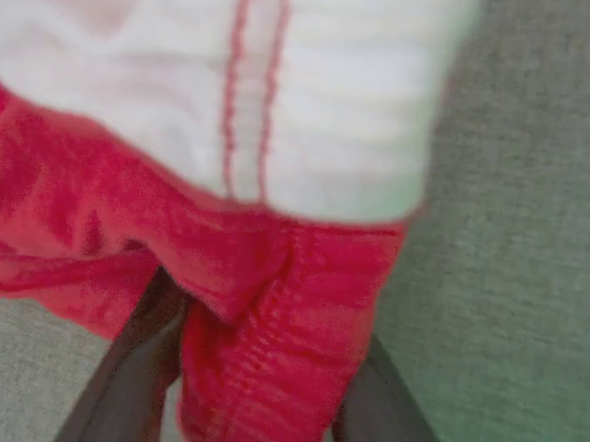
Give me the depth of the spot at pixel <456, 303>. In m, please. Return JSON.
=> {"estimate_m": 0.084}
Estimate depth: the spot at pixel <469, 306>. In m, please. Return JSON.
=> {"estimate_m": 0.084}
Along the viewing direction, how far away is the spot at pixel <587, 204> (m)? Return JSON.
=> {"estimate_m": 0.080}
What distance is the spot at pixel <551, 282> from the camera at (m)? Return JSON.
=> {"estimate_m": 0.081}
